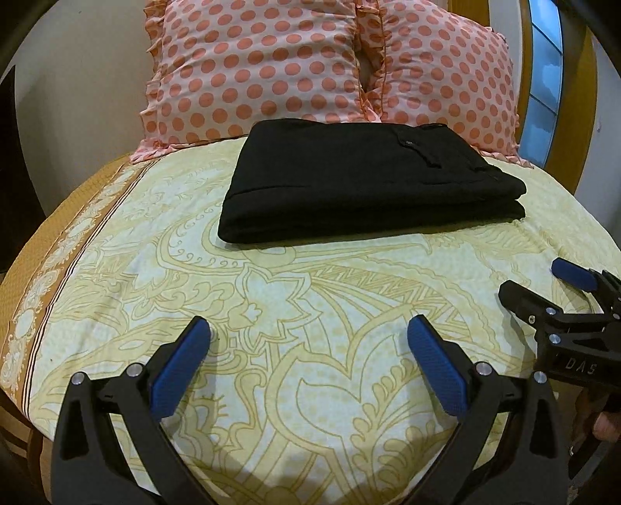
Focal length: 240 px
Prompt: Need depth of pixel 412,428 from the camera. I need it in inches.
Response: 3.1 in

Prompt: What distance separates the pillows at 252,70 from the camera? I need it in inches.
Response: 12.4 in

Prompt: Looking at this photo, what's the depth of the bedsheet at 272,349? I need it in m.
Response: 0.114 m

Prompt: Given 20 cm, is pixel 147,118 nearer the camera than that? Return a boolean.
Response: false

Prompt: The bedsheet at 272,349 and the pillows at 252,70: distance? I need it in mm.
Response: 429 mm

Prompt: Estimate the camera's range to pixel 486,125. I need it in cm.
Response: 34.9 cm

